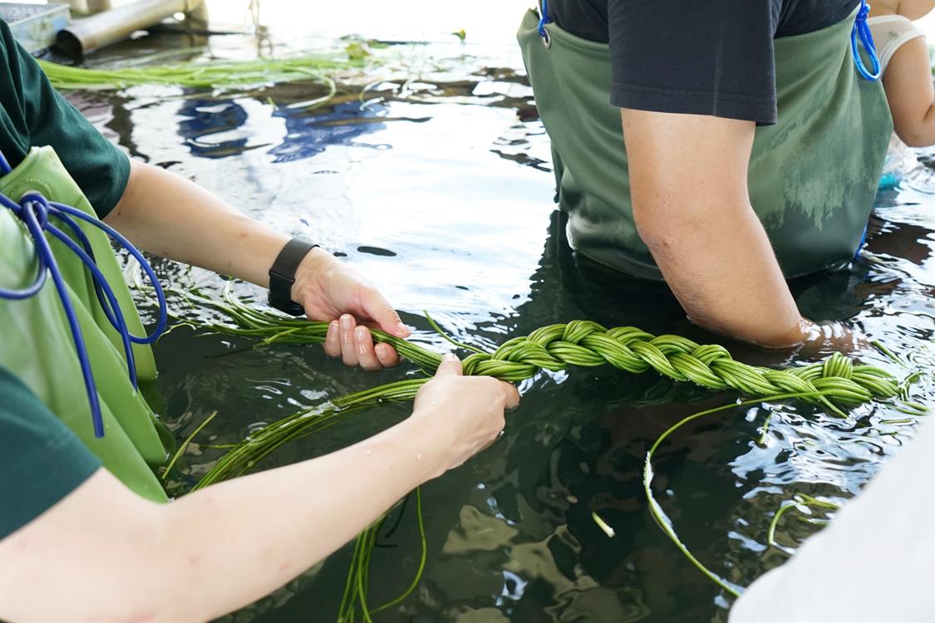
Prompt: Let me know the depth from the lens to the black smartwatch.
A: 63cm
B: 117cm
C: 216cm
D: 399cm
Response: B

